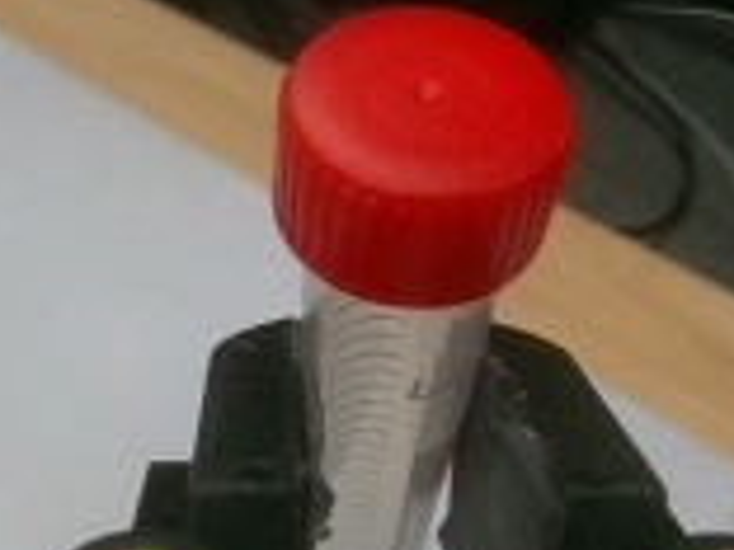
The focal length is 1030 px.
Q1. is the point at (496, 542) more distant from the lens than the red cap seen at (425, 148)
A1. yep

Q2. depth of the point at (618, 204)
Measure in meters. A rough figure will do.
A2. 1.50m

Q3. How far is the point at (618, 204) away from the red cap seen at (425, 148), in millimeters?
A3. 1492mm

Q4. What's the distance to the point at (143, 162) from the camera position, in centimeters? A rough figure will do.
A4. 41cm

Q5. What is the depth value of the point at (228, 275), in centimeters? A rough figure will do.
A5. 37cm

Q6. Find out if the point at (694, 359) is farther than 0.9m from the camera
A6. nope

